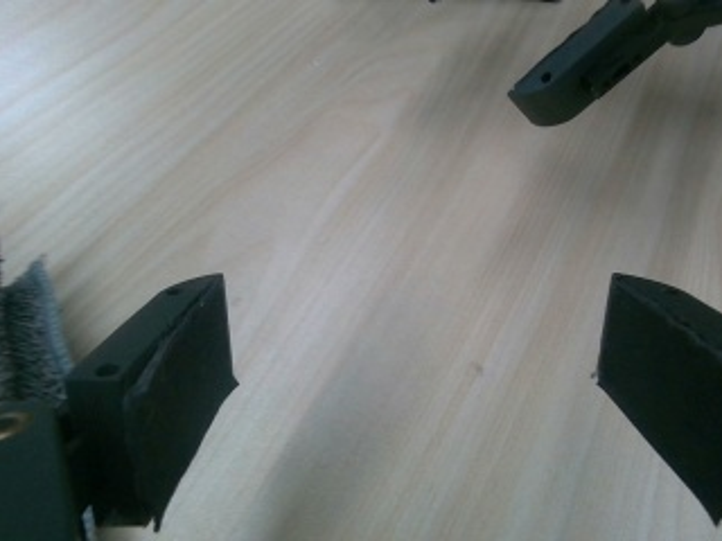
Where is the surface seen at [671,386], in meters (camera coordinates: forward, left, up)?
(0.077, -0.050, -0.019)

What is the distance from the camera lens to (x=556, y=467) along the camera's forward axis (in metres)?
0.152

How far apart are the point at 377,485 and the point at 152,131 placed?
0.165m

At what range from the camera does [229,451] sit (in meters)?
0.147

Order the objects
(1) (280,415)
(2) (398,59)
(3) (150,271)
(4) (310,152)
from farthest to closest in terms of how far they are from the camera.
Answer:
(2) (398,59) → (4) (310,152) → (3) (150,271) → (1) (280,415)

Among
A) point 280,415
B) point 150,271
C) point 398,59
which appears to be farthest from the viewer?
point 398,59

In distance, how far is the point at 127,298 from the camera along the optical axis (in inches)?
6.64

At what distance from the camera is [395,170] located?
0.206 m

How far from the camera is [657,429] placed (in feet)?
0.265

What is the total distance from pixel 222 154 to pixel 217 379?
0.136 metres

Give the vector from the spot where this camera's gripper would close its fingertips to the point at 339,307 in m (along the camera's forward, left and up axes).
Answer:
(0.060, 0.019, -0.007)

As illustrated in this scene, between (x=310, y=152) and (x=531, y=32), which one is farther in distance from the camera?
(x=531, y=32)

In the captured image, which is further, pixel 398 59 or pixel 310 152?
pixel 398 59

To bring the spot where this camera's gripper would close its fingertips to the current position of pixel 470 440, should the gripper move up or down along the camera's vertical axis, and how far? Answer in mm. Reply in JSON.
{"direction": "down", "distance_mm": 47}

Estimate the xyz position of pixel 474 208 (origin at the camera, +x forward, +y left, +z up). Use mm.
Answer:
(199, -47, 25)

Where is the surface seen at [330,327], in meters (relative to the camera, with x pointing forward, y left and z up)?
(0.169, 0.010, -0.020)

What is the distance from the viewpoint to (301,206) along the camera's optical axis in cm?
19.3

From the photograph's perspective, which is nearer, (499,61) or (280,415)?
(280,415)

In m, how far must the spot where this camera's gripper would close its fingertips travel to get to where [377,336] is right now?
0.059

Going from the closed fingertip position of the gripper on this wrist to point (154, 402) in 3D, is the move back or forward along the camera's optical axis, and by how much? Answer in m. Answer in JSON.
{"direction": "back", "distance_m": 0.044}

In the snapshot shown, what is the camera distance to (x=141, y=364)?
68 mm

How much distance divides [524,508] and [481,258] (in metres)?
0.087

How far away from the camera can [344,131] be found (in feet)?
0.703

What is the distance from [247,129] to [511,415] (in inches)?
6.09

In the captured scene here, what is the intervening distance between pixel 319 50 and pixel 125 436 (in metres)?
0.219

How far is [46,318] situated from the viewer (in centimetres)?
14.7

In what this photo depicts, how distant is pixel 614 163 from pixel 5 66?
0.277 metres
